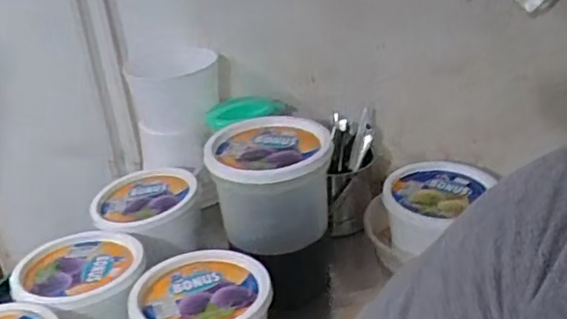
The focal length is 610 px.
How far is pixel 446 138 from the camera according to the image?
3.544ft

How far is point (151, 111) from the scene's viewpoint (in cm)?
114.0

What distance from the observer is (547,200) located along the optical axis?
237 mm

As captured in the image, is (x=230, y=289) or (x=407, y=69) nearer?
(x=230, y=289)

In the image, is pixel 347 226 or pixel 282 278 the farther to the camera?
pixel 347 226

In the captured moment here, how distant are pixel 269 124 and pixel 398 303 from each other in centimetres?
66.3

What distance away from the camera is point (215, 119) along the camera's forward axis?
3.673 feet

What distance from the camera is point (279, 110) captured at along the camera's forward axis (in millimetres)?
1171

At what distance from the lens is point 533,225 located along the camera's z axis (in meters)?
0.235

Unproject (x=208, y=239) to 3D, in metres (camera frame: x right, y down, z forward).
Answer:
(-0.143, 0.153, 1.163)

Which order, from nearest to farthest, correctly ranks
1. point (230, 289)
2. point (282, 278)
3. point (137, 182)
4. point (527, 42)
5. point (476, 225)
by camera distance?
point (476, 225)
point (230, 289)
point (282, 278)
point (527, 42)
point (137, 182)

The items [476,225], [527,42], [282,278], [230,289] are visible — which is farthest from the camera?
[527,42]

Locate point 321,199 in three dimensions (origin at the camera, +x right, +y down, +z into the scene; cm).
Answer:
(5.1, 5.5, 82.3)

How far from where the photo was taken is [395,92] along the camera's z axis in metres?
1.135

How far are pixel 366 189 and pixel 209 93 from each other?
38.9 cm

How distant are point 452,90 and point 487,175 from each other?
205 mm

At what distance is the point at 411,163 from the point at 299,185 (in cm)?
31.9

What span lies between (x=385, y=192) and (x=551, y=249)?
740mm

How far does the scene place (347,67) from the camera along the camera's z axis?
1.150 meters

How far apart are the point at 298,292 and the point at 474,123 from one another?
438 mm

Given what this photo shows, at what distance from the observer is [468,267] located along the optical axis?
254mm

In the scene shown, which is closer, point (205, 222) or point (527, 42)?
point (527, 42)

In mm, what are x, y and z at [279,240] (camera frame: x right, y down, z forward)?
(-5, 112, 838)
